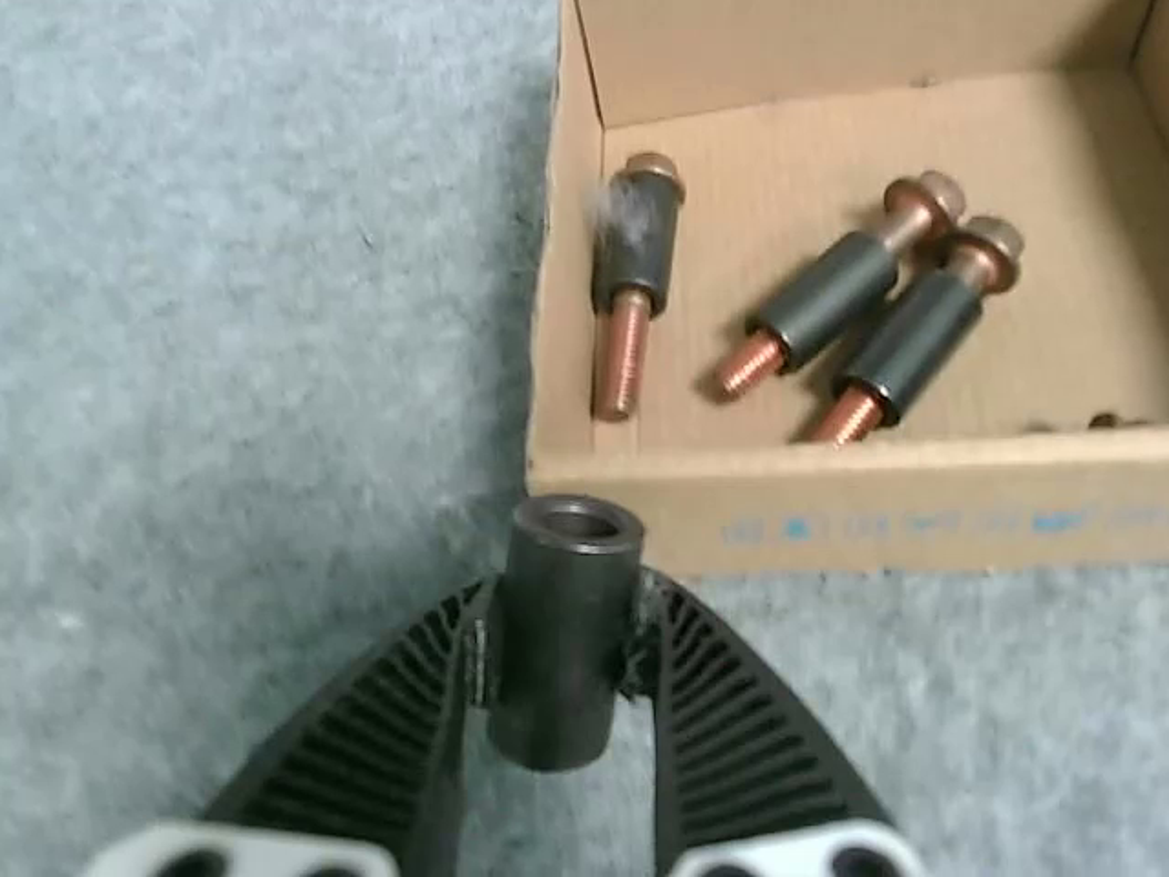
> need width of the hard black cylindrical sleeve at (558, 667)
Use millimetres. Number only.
22
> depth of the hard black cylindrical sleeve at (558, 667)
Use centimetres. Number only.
12
